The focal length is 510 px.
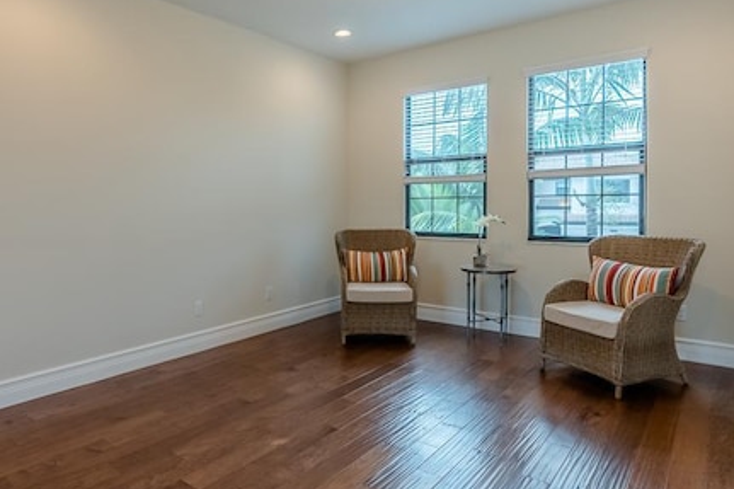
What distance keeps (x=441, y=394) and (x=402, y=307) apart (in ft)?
3.83

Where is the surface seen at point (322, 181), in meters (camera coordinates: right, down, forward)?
(-0.49, -0.68, 5.39)

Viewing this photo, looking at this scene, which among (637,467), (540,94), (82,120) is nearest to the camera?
(637,467)

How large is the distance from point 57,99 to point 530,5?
3.61 m

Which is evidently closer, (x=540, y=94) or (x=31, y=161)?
(x=31, y=161)

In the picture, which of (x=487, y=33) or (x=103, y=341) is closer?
(x=103, y=341)

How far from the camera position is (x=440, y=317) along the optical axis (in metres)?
5.29

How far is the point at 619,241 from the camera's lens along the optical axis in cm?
405

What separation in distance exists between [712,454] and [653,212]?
1.98m

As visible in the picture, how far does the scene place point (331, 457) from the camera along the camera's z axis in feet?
8.21

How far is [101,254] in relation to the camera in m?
3.34

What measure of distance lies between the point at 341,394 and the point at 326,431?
0.54 meters

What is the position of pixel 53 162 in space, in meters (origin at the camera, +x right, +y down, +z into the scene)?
(-2.02, -0.52, 3.04)

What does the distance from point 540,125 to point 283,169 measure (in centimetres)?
234

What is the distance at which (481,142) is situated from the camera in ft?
16.2

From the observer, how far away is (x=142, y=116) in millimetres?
3557

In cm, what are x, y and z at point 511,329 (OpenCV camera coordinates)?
(126, 74, 486)

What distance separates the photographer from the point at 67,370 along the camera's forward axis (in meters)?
3.19

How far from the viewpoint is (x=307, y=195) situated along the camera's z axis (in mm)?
5186

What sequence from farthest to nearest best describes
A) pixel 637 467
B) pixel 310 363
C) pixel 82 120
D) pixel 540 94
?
1. pixel 540 94
2. pixel 310 363
3. pixel 82 120
4. pixel 637 467

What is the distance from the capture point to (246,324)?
14.8ft

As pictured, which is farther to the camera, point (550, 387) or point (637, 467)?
point (550, 387)

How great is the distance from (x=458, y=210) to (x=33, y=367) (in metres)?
3.80
